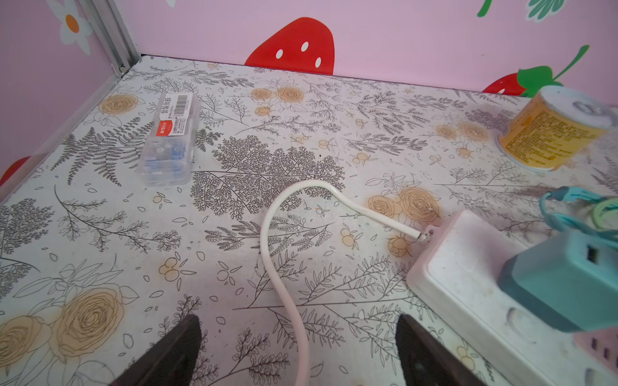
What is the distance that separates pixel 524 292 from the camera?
0.436 ft

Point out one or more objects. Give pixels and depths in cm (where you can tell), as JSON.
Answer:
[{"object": "clear box", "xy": [168, 143]}, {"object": "teal plug", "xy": [565, 284]}, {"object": "white cord", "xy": [263, 241]}, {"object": "strip", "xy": [467, 267], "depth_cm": 15.0}, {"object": "yellow can", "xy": [554, 133], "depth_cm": 23.4}]

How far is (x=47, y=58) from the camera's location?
0.27 metres

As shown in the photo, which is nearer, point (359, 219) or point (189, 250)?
point (189, 250)

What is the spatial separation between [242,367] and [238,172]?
0.16 m

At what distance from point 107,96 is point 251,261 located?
0.29 m

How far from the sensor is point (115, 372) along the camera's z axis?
0.13 m

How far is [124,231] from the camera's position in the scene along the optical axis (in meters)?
0.18

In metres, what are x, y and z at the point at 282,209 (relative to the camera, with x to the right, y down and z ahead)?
(-0.017, 0.007, 0.202)

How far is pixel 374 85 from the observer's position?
0.35 m

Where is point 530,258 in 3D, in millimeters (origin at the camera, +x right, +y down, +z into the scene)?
(141, 32, 131)

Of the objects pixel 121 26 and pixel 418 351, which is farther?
pixel 121 26

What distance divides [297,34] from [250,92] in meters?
0.13

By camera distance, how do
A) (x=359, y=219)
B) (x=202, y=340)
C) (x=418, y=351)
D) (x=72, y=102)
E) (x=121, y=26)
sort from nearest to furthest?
(x=418, y=351) → (x=202, y=340) → (x=359, y=219) → (x=72, y=102) → (x=121, y=26)

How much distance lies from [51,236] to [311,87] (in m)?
0.32

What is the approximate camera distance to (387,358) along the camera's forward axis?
0.471ft

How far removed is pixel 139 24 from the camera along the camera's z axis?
0.34m

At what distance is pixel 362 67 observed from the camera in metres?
0.38
